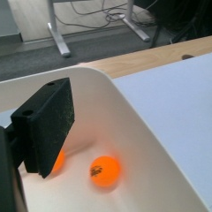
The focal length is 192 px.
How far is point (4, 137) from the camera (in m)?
0.064
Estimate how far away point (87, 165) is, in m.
0.289
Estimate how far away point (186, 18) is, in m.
1.786
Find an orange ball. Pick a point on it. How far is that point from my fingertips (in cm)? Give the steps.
Where the fingertips would meet: at (140, 97), depth ≈ 10.8 cm
Orange ball: at (104, 170), depth ≈ 26.1 cm
Forward = object depth - fingertip depth = 26.1 - 10.8 = 15.3 cm
Right of the fingertips ≈ -4.2 cm
Down from the fingertips ≈ 9.2 cm
Straight-line distance = sqrt(forward^2 + right^2 + down^2) = sqrt(15.3^2 + (-4.2)^2 + 9.2^2) = 18.3 cm
